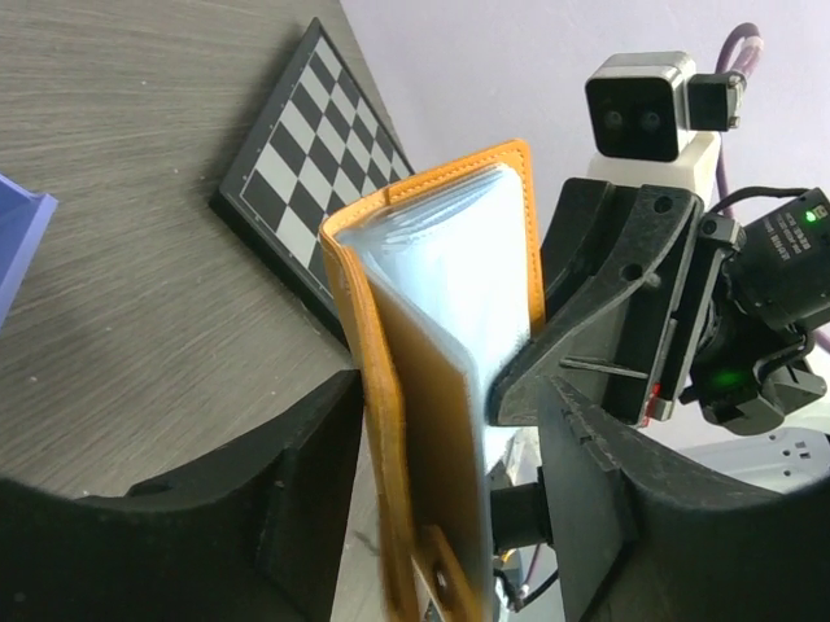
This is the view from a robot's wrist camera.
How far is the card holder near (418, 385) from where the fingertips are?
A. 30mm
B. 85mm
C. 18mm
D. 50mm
A
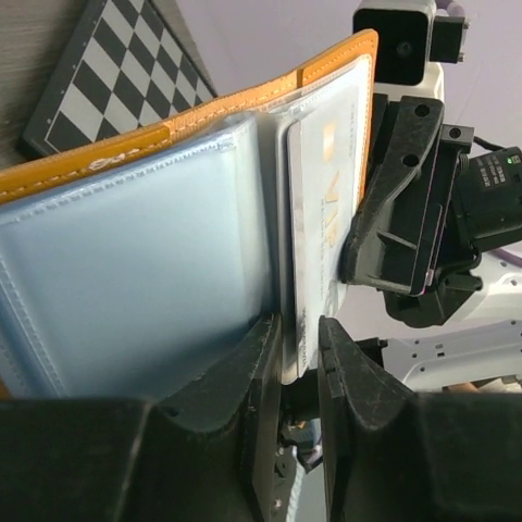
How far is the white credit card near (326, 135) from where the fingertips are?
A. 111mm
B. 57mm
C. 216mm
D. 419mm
B
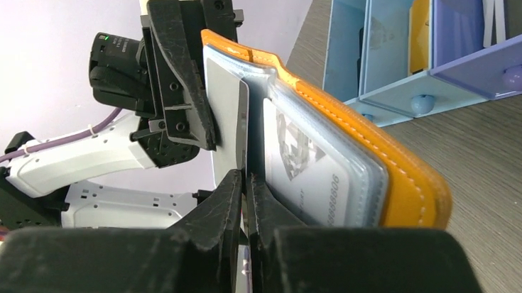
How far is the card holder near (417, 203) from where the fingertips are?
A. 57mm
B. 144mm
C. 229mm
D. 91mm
D
